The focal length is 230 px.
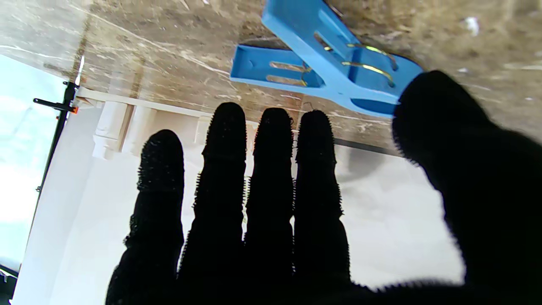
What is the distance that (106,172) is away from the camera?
0.68 meters

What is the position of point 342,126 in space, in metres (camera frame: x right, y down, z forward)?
(0.134, -0.043, 0.393)

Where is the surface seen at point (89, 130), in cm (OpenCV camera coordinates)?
(-52.8, -6.3, 69.8)

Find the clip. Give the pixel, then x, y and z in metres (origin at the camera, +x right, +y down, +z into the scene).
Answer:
(322, 72), at (0.036, -0.049, 0.142)

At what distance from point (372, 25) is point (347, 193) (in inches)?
20.21

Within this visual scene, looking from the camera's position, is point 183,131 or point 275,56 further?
point 183,131

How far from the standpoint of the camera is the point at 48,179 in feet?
2.32

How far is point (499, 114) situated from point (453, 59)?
112 mm

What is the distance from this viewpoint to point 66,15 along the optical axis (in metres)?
0.20

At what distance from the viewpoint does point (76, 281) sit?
2.170 ft

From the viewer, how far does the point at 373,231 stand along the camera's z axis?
1.868ft

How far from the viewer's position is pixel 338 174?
0.59 m

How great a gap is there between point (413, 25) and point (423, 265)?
24.27 inches

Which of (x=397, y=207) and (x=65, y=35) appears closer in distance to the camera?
(x=65, y=35)

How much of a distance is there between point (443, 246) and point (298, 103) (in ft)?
1.71

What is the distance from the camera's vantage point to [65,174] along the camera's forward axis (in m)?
0.70

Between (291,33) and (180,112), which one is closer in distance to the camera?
(291,33)

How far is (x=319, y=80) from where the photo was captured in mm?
171
